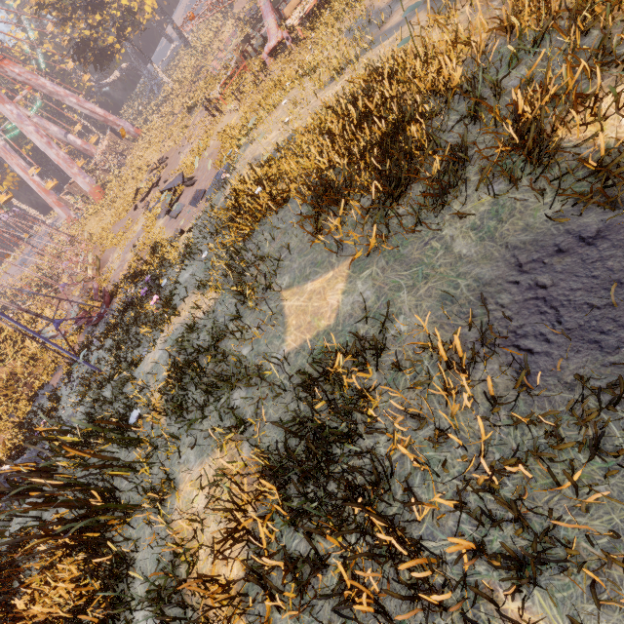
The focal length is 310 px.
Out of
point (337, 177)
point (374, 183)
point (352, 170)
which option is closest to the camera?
point (374, 183)

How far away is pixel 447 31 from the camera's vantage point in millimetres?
5832

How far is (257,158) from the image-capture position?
9.30 metres

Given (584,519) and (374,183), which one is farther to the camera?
(374,183)

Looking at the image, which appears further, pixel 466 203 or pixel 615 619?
pixel 466 203

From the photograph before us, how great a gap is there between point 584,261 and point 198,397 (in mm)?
5534

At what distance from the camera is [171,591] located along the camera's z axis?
12.8 feet

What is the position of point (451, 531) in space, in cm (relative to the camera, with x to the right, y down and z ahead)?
(112, 175, 249)

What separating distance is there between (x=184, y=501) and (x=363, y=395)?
10.6ft

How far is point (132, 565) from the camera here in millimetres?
4465

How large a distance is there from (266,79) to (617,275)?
18.6 metres

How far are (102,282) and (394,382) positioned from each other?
21336 millimetres

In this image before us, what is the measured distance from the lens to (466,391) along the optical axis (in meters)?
2.91

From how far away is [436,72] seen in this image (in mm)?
5234

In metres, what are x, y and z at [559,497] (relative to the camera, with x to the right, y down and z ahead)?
(1.75, 1.32, 2.21)

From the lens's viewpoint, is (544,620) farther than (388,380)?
No

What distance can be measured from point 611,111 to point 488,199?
1.39 meters

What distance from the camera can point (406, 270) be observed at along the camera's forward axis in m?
4.01

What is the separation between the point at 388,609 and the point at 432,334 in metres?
2.42

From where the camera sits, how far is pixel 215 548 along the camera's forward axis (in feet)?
11.8

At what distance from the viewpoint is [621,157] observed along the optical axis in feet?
9.12

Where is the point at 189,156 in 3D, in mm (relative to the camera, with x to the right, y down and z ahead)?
(-7899, -10039, 20141)

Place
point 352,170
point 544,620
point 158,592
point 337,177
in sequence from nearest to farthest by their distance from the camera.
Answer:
1. point 544,620
2. point 158,592
3. point 337,177
4. point 352,170
